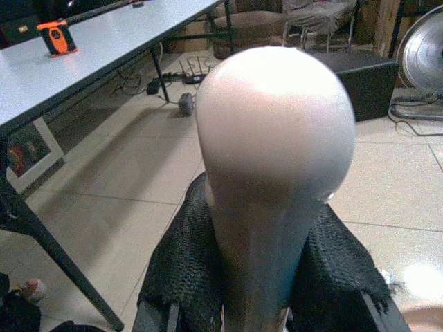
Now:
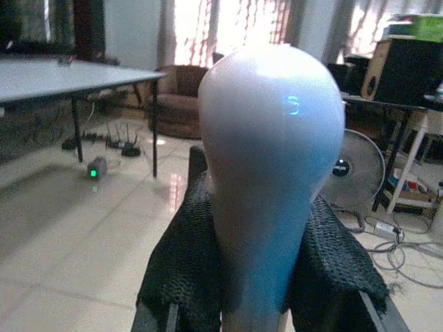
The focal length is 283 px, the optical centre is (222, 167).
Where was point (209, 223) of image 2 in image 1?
on the gripper
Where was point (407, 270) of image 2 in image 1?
out of view
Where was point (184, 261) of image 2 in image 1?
on the gripper
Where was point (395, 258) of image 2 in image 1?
out of view
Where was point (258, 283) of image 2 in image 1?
on the gripper
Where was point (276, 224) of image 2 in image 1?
on the gripper
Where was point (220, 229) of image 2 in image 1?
on the gripper
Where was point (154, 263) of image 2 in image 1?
on the gripper
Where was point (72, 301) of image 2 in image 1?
hidden
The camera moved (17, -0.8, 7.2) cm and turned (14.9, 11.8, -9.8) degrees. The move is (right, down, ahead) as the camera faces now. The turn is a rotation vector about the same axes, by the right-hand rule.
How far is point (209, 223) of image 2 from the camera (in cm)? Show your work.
In image 1: it moves with the camera, so can't triangulate
Depth ≈ 6.4 cm
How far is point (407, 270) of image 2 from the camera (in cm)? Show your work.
In image 1: out of view, so can't triangulate
Depth ≈ 114.8 cm
